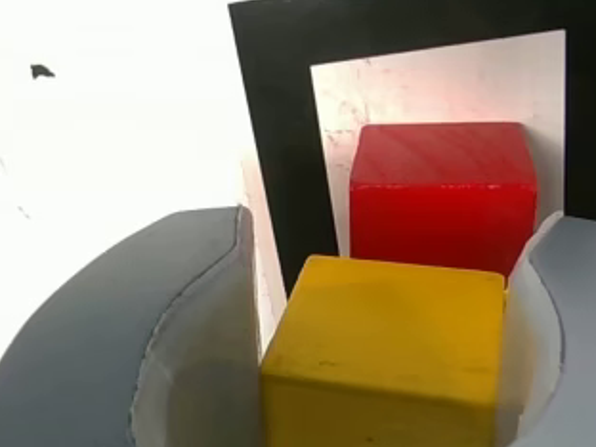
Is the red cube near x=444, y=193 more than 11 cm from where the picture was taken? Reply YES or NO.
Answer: YES
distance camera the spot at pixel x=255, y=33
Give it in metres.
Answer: Approximately 0.194 m
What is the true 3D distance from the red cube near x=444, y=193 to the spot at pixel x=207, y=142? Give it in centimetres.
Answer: Approximately 7.4 cm
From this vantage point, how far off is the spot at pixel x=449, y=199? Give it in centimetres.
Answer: Approximately 16.5 cm
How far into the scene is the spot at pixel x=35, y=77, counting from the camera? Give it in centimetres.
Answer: Approximately 20.7 cm
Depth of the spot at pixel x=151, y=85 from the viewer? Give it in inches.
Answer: Approximately 8.0 in
